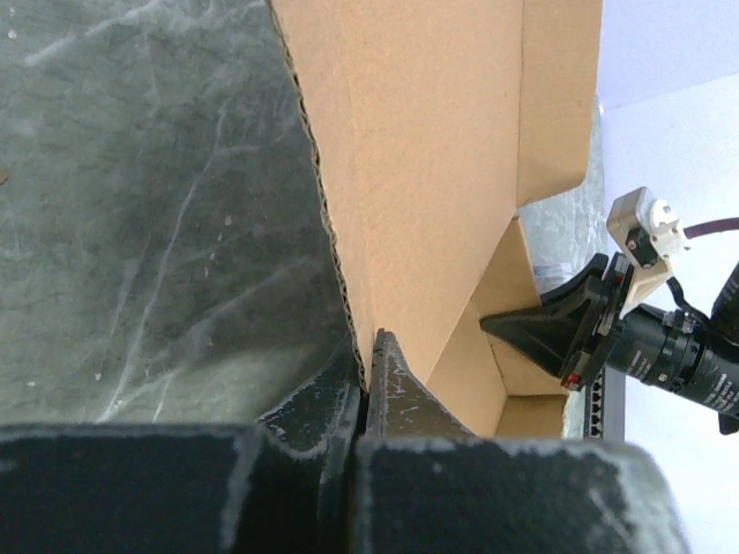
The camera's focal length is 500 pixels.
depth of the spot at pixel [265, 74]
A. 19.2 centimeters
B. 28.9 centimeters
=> B
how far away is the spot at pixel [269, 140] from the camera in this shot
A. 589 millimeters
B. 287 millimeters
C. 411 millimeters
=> B
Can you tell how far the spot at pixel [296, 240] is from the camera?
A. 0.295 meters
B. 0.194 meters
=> A
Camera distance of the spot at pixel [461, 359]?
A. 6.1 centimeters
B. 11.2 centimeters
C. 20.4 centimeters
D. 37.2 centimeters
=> D
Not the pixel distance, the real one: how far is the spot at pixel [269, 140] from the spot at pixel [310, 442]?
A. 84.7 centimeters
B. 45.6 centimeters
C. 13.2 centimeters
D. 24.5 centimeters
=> D
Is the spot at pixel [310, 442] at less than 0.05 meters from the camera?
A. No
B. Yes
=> A
